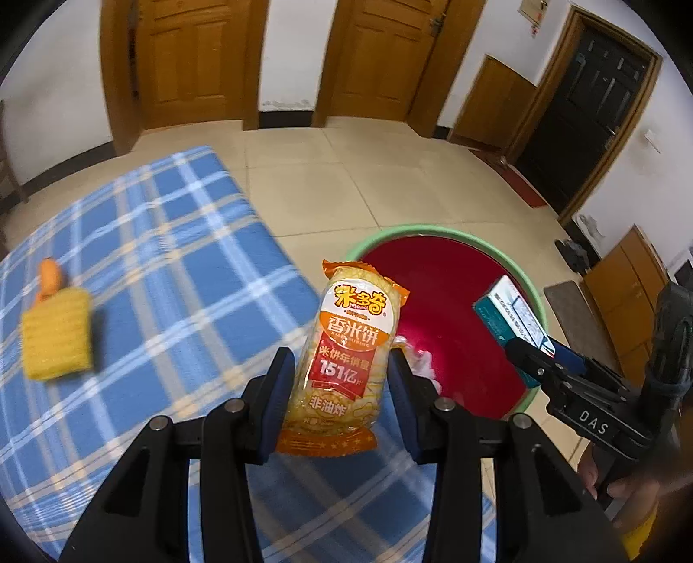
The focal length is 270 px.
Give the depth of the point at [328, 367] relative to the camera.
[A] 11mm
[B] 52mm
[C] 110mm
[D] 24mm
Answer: [C] 110mm
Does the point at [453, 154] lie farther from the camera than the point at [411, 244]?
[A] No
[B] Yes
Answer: [B] Yes
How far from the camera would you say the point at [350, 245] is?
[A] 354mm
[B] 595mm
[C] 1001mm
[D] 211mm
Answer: [C] 1001mm
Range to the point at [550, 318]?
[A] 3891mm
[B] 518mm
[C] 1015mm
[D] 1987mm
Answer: [C] 1015mm
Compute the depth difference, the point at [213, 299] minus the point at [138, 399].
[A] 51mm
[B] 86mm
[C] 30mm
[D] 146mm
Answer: [A] 51mm
